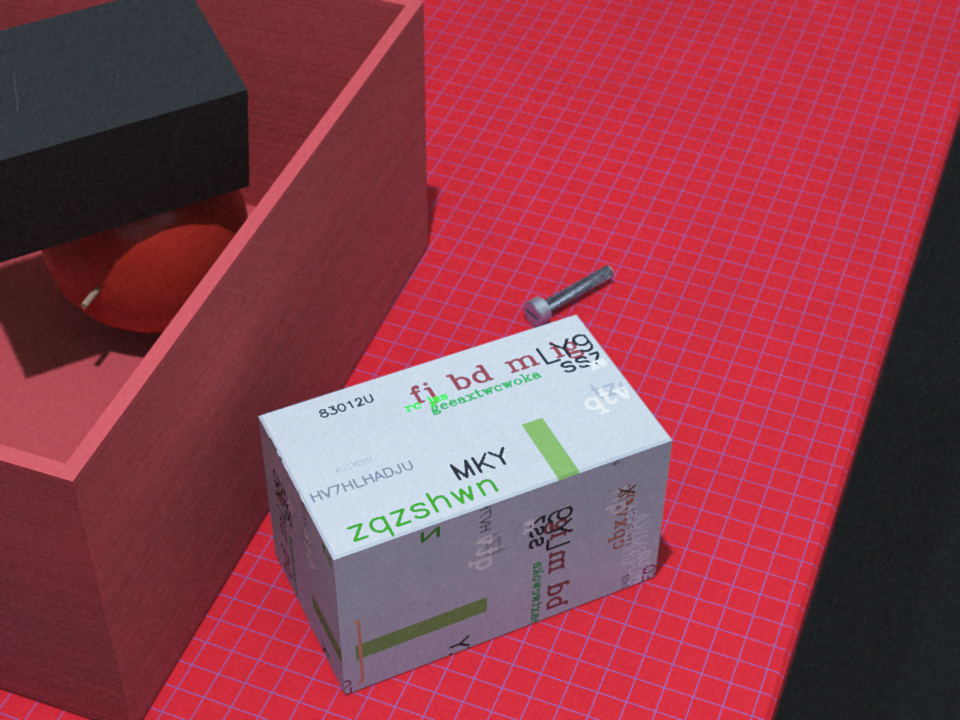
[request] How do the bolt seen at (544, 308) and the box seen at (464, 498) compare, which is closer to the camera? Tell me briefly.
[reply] The box, it seems.
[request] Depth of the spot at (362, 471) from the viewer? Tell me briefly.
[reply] Approximately 20.2 inches.
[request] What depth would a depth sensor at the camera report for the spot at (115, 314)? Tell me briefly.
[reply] Around 24.5 inches.
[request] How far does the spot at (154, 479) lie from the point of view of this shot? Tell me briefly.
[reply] Around 19.4 inches.
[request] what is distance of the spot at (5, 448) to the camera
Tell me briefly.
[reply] Maybe 17.8 inches.
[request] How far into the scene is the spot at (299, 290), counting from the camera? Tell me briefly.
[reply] Its depth is about 22.4 inches.
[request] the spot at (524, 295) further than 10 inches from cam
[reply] Yep
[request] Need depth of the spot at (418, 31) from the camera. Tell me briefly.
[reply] The camera is 24.5 inches from the spot at (418, 31).
